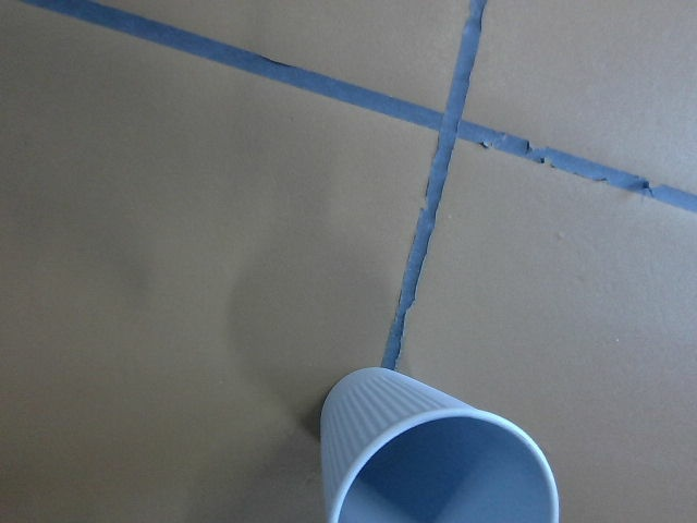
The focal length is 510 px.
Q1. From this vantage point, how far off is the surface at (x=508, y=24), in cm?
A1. Along the camera's viewing axis, the surface at (x=508, y=24) is 27.6 centimetres out.

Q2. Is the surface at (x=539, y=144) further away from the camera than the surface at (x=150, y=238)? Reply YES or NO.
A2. YES.

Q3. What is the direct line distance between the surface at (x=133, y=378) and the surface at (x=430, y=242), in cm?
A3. A string stretched from the surface at (x=133, y=378) to the surface at (x=430, y=242) would measure 16.7 centimetres.

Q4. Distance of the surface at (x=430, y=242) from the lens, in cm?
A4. The z-distance from the camera to the surface at (x=430, y=242) is 27.4 centimetres.

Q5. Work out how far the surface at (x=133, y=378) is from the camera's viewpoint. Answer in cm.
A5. The estimated depth of the surface at (x=133, y=378) from the camera is 24.8 centimetres.

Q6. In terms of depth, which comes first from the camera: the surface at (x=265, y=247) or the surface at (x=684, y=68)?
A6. Between the surface at (x=265, y=247) and the surface at (x=684, y=68), the one that comes first in depth is the surface at (x=265, y=247).

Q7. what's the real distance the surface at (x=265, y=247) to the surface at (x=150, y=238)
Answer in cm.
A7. Straight-line distance, the surface at (x=265, y=247) to the surface at (x=150, y=238): 5.5 centimetres.

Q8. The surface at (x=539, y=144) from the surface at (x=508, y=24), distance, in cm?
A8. The surface at (x=508, y=24) lies at a distance from the surface at (x=539, y=144) of about 6.7 centimetres.

